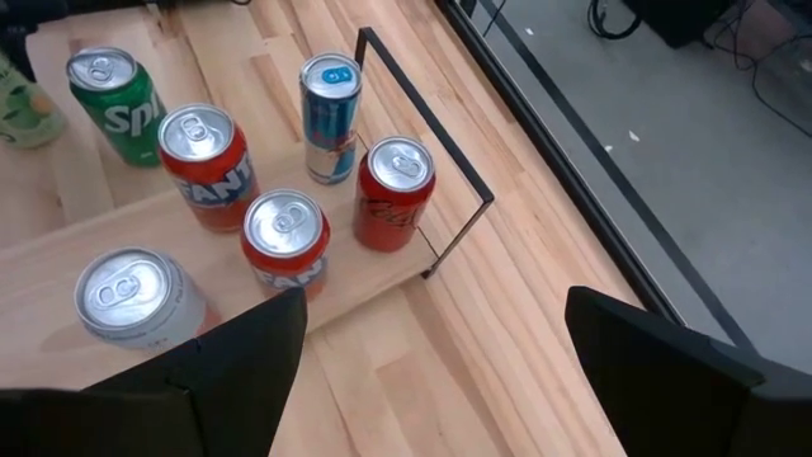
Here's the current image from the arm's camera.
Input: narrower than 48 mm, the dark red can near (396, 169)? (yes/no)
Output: no
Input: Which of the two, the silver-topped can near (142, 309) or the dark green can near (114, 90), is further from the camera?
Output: the dark green can
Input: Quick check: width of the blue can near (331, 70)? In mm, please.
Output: approximately 46 mm
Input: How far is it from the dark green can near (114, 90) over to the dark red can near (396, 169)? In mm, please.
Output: approximately 270 mm
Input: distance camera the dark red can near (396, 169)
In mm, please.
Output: approximately 333 mm
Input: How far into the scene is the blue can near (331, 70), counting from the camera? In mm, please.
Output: approximately 352 mm
